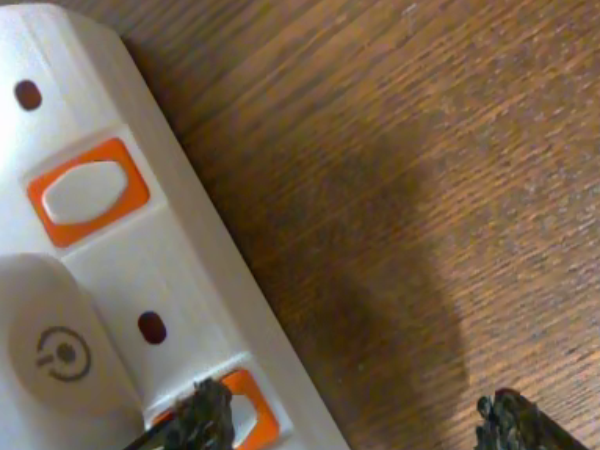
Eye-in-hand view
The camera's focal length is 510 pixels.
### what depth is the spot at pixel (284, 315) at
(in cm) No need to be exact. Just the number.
12

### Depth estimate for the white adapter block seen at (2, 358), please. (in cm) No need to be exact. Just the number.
8

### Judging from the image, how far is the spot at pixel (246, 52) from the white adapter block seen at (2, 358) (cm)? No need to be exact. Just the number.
8

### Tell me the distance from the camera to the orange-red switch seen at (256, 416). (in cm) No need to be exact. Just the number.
10

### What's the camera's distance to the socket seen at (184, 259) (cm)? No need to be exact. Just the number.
11

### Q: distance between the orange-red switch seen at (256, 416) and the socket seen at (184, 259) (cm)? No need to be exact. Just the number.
3

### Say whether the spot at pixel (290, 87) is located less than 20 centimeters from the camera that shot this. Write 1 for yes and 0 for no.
1

